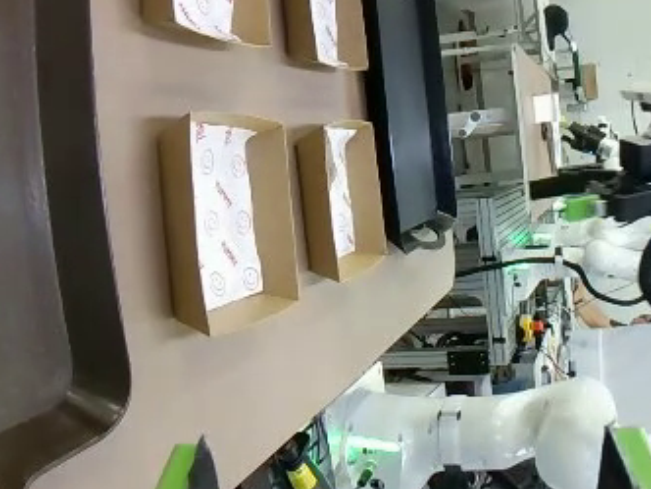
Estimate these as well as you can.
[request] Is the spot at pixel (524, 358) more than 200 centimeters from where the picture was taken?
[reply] yes
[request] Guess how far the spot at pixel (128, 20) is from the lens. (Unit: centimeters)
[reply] The camera is 42.4 centimeters from the spot at pixel (128, 20).
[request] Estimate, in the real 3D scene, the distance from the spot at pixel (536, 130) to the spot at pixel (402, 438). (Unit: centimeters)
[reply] 171.7 centimeters
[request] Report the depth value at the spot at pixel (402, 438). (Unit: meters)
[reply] 0.999 meters, roughly.
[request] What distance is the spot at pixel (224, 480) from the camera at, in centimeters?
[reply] It's about 49.2 centimeters away.
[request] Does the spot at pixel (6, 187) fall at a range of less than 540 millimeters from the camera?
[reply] yes
